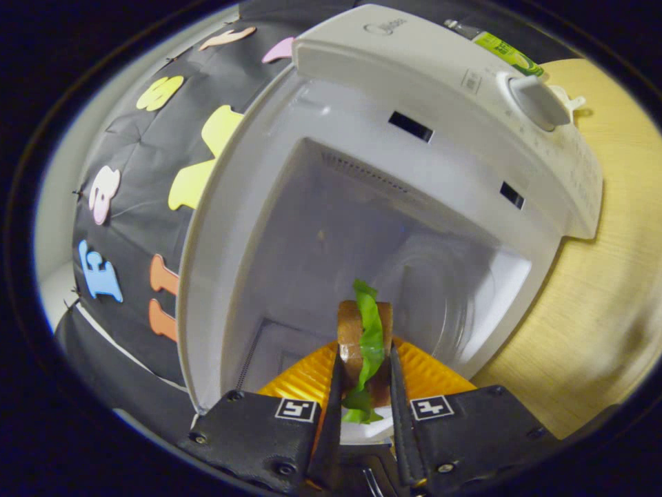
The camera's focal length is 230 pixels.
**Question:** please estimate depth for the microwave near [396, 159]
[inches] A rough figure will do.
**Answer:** I'd say 4in.

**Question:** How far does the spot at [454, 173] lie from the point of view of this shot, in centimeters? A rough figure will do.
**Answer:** Maybe 9cm.

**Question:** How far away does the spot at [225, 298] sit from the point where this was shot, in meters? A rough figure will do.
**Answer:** Roughly 0.10m.

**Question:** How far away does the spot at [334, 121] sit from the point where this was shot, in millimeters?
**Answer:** 83mm from the camera.

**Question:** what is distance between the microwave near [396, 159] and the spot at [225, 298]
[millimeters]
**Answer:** About 112mm.

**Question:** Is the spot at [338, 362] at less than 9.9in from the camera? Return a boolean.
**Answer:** True

